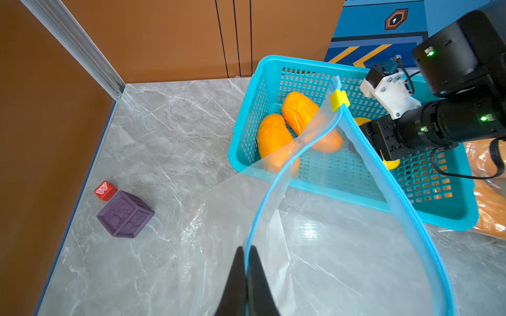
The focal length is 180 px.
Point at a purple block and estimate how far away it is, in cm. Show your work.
Location: (125, 214)
Endpoints: (108, 202), (141, 229)
Span in pixels = √((141 − 108)² + (229 − 202)²) = 43 px
True span ≈ 7.4 cm
Distance from the camera = focal length × true span / span in pixels = 180 × 7.4 / 43 = 31.0 cm
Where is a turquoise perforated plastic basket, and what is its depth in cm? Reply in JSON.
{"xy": [441, 196], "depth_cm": 26.7}
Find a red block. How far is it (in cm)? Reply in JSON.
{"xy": [106, 190], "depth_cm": 36.5}
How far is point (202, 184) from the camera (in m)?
0.379
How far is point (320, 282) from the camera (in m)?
0.296
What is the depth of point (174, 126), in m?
0.447
